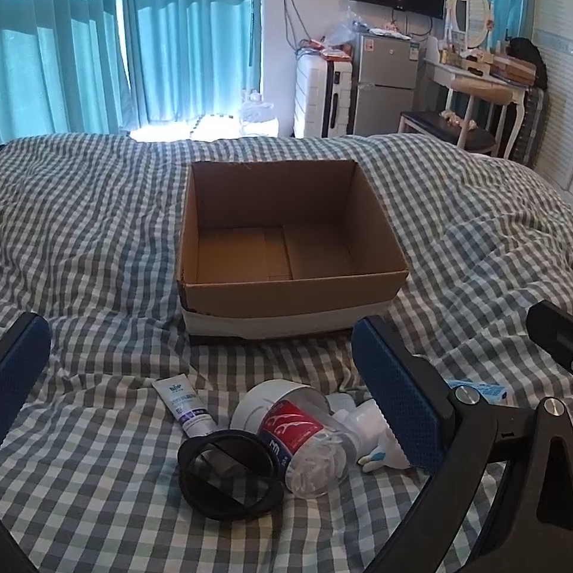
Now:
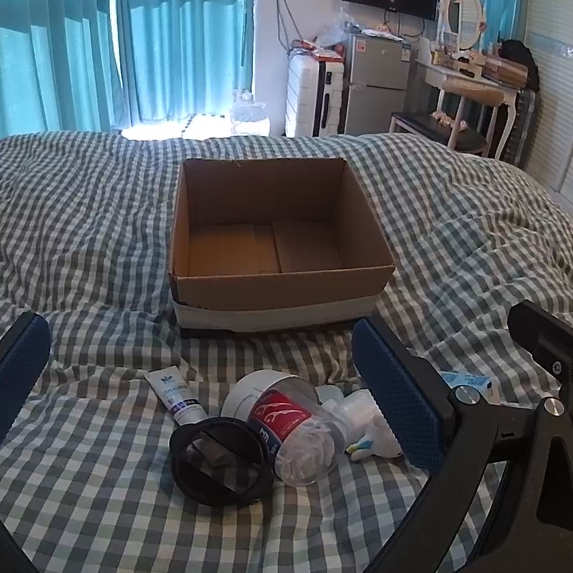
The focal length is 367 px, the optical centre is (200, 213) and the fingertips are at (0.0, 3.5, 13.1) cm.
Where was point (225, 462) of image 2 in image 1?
[234, 473]
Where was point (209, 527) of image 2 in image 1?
[217, 541]
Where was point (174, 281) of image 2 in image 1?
[182, 288]
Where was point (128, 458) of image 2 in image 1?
[135, 470]
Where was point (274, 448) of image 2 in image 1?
[284, 460]
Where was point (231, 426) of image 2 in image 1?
[241, 439]
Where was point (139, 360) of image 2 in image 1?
[147, 368]
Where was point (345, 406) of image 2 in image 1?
[356, 415]
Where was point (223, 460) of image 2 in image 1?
[232, 472]
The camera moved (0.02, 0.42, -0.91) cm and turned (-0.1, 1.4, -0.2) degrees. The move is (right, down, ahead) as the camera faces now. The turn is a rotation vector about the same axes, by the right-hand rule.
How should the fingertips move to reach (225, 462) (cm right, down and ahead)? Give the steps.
Match in image 1: (234, 473)
Lens distortion: too large to triangulate
Depth by eye ≈ 23.0 cm
Right of the camera ≈ 1.9 cm
Down from the camera ≈ 18.7 cm
From the fingertips = (right, down, depth) − fingertips = (1.9, 18.7, 23.0) − (0.0, 3.5, 13.1) = (1.9, 15.2, 9.9) cm
Is that point where the fingertips would close? no
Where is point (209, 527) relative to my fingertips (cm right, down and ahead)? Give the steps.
Match in image 1: (217, 541)
Lens distortion: too large to triangulate
Depth by eye ≈ 16.5 cm
Right of the camera ≈ 0.6 cm
Down from the camera ≈ 19.5 cm
From the fingertips = (right, down, depth) − fingertips = (0.6, 19.5, 16.5) − (0.0, 3.5, 13.1) = (0.6, 16.0, 3.4) cm
Is that point where the fingertips would close? no
